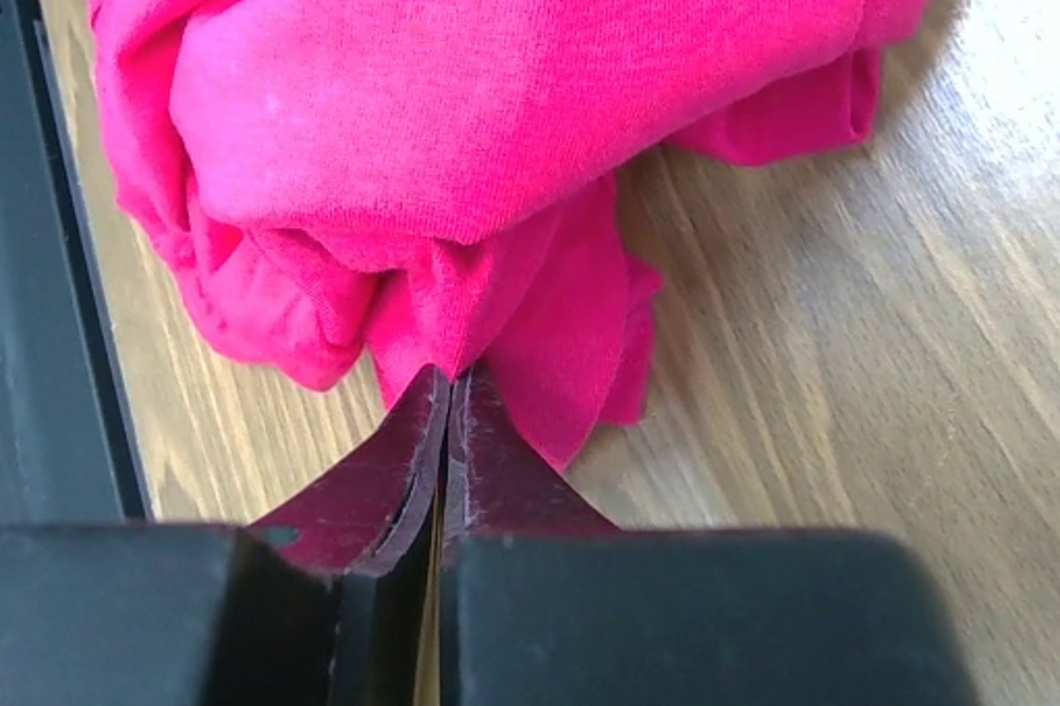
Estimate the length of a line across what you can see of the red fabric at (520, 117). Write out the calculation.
True size: about 14.8 cm
Endpoints: (102, 117), (872, 117)
Apparent size = 872 - 102 = 770 px
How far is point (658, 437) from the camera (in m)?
0.189
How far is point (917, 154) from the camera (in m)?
0.159
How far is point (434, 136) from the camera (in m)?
0.116
